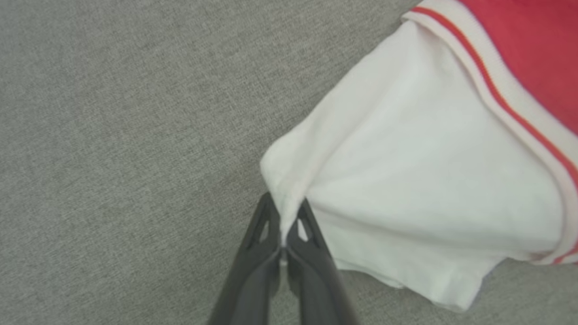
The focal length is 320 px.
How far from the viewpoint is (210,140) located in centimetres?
15.3

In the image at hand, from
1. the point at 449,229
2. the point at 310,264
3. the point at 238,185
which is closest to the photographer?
the point at 310,264

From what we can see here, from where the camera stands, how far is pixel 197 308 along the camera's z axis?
0.464ft

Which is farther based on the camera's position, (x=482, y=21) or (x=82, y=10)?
(x=82, y=10)

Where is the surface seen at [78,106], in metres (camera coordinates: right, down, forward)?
(-0.107, -0.029, 0.157)

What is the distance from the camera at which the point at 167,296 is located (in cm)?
14.2

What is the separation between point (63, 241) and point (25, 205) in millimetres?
29

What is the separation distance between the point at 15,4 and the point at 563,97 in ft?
0.923

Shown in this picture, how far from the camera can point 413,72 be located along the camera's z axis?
0.140m

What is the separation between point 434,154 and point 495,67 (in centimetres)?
4.9

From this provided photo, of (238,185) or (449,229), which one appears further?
(238,185)

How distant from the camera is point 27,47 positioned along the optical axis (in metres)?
0.165

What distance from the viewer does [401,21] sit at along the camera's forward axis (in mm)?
155

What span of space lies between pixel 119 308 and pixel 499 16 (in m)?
0.219

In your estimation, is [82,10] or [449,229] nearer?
[449,229]

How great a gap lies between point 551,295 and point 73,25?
0.268m

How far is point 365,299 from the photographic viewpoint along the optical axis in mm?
141

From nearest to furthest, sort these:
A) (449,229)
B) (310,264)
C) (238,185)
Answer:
1. (310,264)
2. (449,229)
3. (238,185)

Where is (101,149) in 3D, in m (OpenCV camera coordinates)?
(-0.093, -0.007, 0.153)

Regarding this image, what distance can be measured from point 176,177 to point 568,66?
18.2 cm

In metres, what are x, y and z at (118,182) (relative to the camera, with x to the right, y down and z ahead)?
(-0.083, 0.009, 0.151)

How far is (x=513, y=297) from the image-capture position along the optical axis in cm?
14.1

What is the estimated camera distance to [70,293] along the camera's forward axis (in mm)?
144
